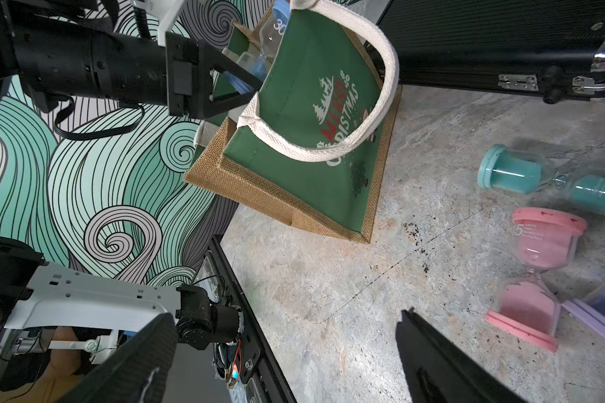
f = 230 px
Where's the bag at (321,105) relative to the claw, left or right?
Answer: Right
Where along the depth axis is the bag at (321,105), counting from the camera?
Answer: 10.4 inches
